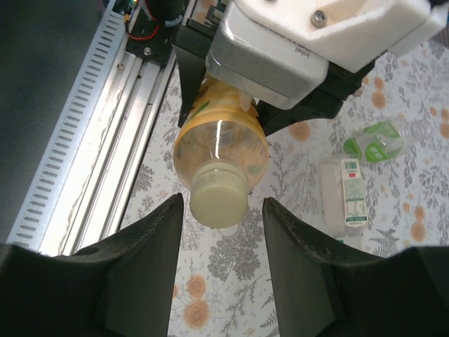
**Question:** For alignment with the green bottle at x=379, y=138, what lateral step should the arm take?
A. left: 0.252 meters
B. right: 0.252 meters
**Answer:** B

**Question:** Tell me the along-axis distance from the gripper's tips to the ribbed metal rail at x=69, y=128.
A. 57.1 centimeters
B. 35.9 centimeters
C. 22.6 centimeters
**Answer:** C

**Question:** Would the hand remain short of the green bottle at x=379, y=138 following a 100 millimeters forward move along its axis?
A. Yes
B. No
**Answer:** A

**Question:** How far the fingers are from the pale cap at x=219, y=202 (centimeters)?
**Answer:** 1.4 centimeters

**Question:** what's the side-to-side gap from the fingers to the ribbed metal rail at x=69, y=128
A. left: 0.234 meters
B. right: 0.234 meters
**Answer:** A

